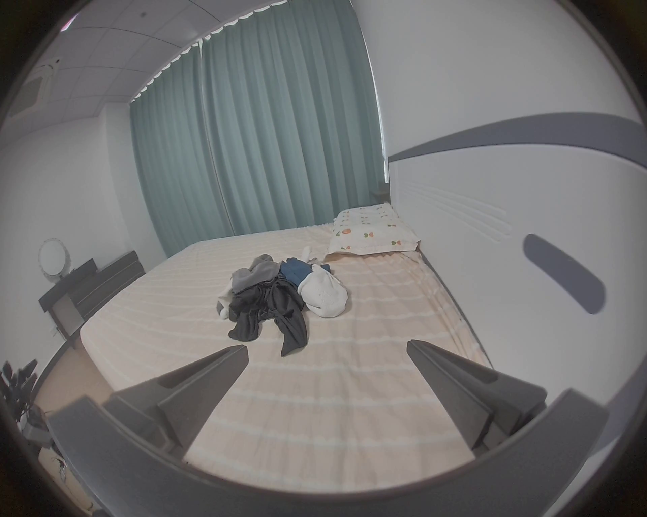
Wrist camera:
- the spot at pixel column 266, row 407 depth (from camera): 11.0 inches.
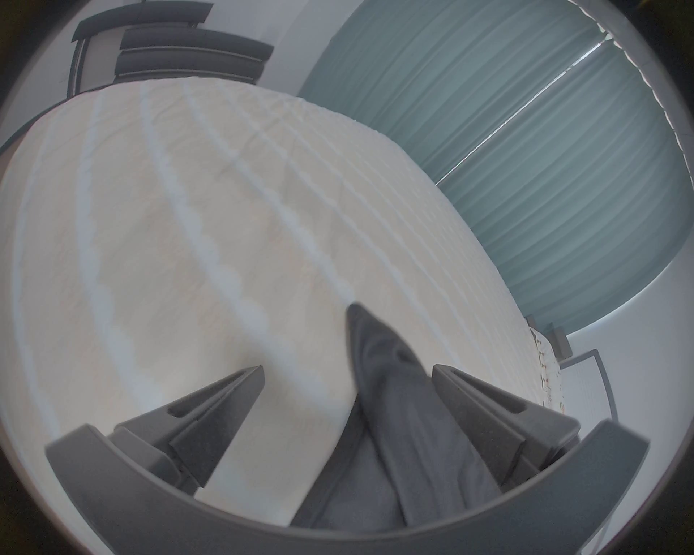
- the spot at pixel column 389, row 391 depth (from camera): 4.9 inches.
